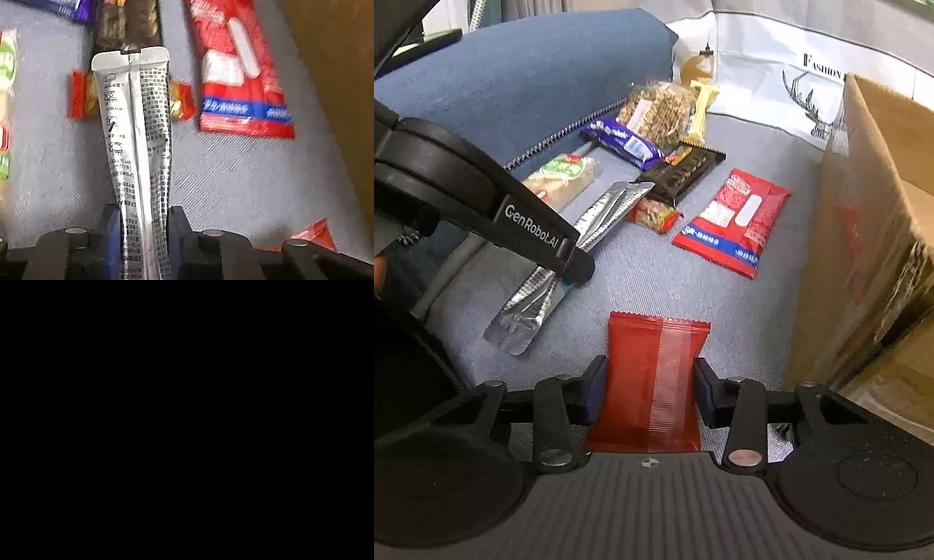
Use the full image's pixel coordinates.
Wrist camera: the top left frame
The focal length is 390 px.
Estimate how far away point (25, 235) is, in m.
0.173
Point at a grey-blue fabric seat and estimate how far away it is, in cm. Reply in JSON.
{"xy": [47, 158], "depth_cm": 19.7}
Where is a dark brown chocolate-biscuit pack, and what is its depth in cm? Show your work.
Position in the image: (128, 7)
Endpoints: (95, 5), (160, 5)
Span in pixels = 160 - 95 = 65 px
Real span ~ 4.4 cm
Distance = focal length * real span / span in pixels = 390 * 4.4 / 65 = 26.4 cm
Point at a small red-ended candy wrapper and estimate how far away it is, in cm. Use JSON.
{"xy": [79, 97], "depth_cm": 21.5}
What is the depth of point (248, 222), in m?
0.199
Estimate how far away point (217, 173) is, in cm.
21.1
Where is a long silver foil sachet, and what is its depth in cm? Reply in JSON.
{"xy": [137, 148], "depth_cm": 16.3}
